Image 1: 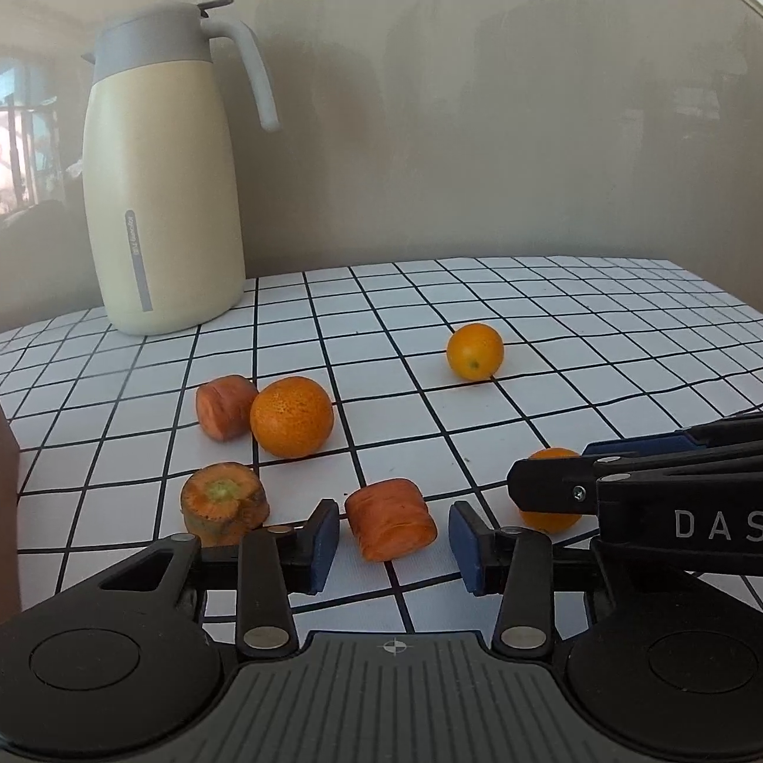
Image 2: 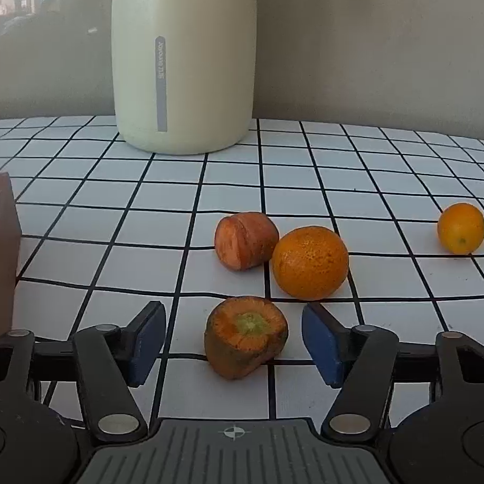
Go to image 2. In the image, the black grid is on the left.
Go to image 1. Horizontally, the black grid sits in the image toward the right.
